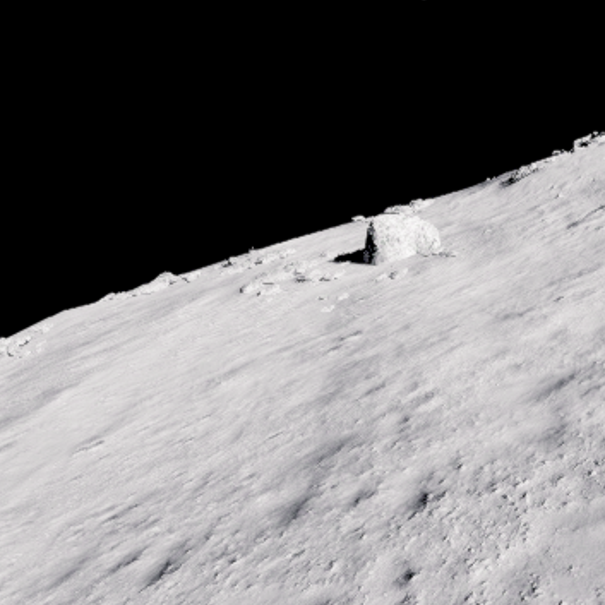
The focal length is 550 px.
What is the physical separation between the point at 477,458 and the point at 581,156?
29.8 metres

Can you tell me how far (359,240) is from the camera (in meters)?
31.7

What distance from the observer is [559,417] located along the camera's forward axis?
8.46m

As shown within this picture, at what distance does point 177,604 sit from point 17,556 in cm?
511

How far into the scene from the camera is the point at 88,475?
45.5ft

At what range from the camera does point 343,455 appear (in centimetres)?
1019

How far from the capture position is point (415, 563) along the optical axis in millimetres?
6758

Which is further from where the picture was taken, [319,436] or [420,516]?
[319,436]

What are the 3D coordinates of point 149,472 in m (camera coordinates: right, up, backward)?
(-3.33, -3.67, -12.83)

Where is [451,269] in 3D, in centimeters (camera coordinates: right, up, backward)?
(558, 127, -2016)

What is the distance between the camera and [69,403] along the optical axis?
777 inches

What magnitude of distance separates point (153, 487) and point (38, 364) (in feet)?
55.5

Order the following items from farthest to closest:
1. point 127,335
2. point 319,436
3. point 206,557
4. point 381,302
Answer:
point 127,335 → point 381,302 → point 319,436 → point 206,557

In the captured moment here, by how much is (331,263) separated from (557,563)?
72.3 feet

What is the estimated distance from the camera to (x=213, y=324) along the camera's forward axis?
2311cm

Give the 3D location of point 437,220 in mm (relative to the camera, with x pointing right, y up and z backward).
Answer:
(8000, 4907, -31532)

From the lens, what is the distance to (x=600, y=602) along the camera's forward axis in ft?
16.9

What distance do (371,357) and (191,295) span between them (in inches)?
687

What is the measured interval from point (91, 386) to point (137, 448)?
7.23m

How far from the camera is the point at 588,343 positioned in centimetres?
1055

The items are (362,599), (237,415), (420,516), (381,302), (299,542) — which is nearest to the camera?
(362,599)

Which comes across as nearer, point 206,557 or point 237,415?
point 206,557

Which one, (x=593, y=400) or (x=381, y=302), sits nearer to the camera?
(x=593, y=400)
